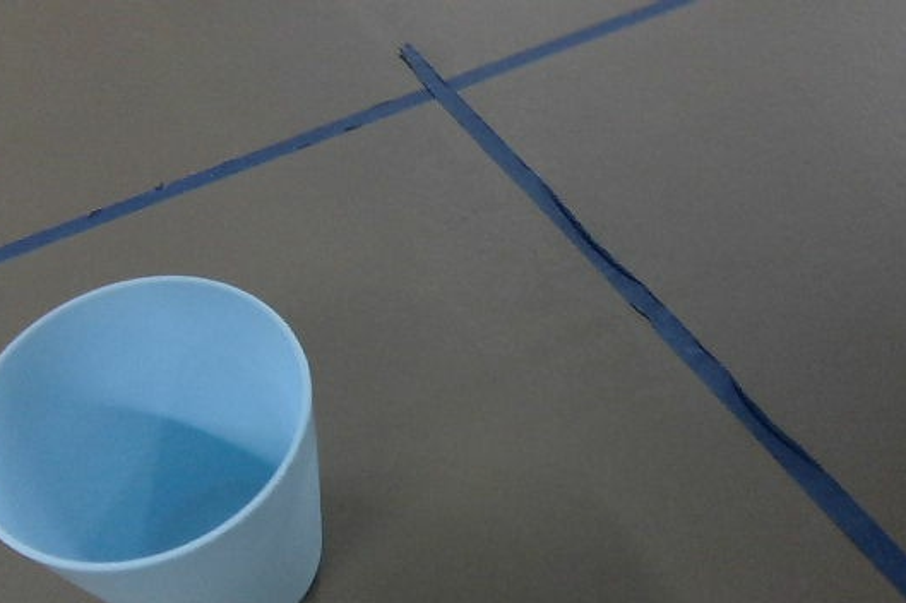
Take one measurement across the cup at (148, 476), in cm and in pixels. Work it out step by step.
Physical span ≈ 7.5 cm
Opposite edges: (88, 592), (245, 293)
Apparent span = √((245 - 88)² + (592 - 293)²) = 338 px
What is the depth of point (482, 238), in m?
0.312
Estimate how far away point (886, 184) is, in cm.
30.9
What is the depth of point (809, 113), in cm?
33.6
